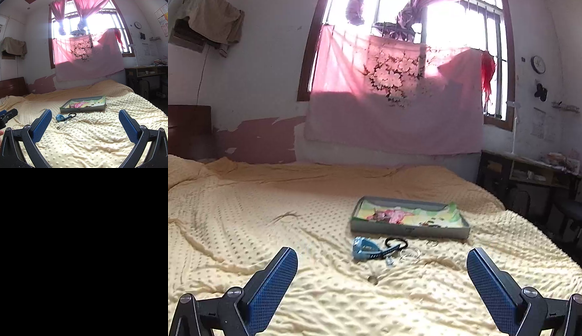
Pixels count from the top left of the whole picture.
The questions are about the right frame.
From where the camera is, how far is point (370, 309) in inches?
9.79

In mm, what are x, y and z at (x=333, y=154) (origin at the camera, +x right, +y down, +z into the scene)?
(-306, -101, 1477)

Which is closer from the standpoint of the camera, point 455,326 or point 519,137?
point 455,326

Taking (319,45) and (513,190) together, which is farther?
(319,45)

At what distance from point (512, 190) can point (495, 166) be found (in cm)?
23.1

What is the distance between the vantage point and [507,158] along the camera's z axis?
44.67 inches

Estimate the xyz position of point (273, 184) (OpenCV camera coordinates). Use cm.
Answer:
(-58.1, 8.2, 106.3)

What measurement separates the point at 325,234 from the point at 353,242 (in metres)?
0.077

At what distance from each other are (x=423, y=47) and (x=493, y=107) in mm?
791

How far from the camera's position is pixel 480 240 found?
51.5 centimetres

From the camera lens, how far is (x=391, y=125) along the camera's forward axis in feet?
4.719

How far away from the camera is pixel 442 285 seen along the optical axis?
327mm

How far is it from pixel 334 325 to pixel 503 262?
16.20 inches

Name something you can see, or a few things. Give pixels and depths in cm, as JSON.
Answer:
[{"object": "bed", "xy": [253, 225], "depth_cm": 49.4}, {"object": "tray", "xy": [409, 229], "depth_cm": 52.4}]

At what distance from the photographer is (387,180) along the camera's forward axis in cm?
131.8

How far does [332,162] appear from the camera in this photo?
1485 mm

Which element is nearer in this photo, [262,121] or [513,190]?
[513,190]

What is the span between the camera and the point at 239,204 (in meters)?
0.609
